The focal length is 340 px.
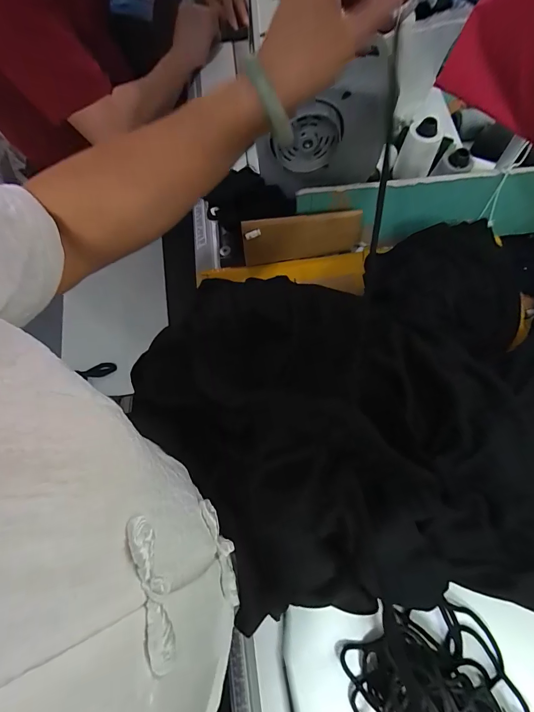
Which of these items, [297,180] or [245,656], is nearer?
[245,656]

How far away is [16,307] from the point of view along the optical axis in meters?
0.24

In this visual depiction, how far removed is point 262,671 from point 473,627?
0.867ft

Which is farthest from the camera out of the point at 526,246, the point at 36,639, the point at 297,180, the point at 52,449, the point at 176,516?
the point at 526,246

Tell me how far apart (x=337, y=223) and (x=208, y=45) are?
63.8cm

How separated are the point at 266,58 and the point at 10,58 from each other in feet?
2.20

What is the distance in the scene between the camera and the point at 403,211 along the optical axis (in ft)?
1.70

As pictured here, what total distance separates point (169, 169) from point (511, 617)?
61.6 centimetres

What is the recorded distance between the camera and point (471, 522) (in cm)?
36.9

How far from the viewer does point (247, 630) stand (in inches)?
14.93

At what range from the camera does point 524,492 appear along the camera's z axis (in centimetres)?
36.6

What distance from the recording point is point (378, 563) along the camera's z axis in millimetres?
368

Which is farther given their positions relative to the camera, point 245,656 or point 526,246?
point 526,246

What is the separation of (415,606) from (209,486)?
0.30 m

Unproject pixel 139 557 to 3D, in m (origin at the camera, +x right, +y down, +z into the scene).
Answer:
(-0.070, 0.110, 0.187)

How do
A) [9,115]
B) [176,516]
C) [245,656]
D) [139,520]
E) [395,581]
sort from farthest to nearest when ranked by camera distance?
[9,115], [245,656], [395,581], [176,516], [139,520]

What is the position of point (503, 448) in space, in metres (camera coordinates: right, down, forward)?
(0.251, 0.098, 0.362)

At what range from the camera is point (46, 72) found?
0.62 m

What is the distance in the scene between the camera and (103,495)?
184 millimetres

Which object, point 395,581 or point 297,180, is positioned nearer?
point 395,581

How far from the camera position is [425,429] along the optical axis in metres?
0.36

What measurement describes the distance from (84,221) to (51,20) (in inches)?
20.06

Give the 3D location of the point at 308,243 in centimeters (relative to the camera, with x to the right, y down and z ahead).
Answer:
(6.6, -17.7, 53.8)
